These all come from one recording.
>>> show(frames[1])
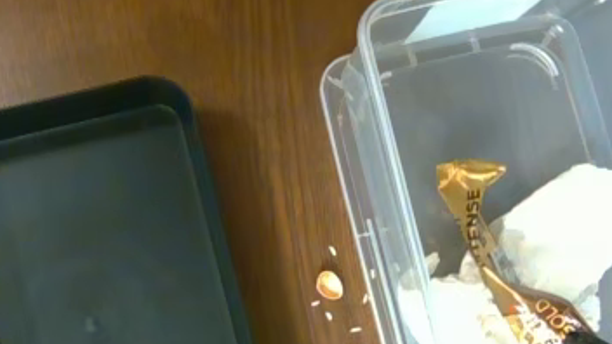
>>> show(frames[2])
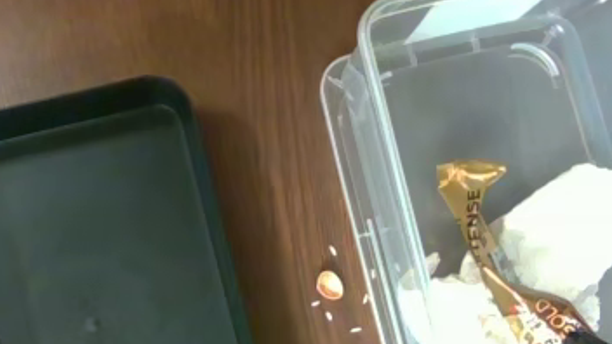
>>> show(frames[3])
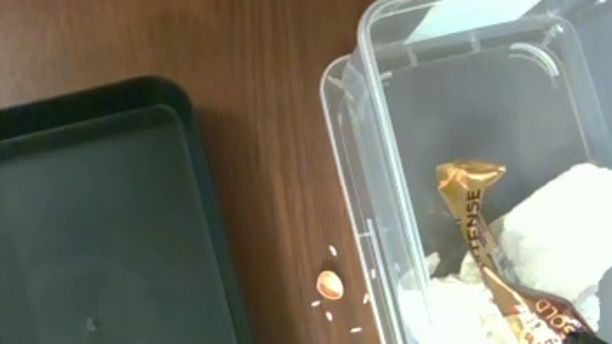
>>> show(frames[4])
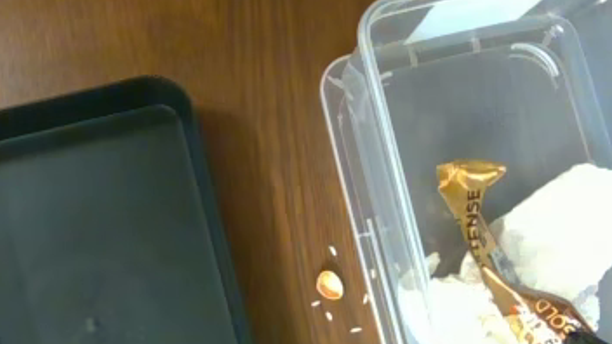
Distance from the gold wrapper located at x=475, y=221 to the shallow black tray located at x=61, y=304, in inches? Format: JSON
{"answer_in": 10}
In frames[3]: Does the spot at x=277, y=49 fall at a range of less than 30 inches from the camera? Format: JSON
{"answer": true}
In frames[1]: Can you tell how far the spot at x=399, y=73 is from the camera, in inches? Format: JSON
{"answer_in": 15}
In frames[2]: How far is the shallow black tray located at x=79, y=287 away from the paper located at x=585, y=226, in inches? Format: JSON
{"answer_in": 13}
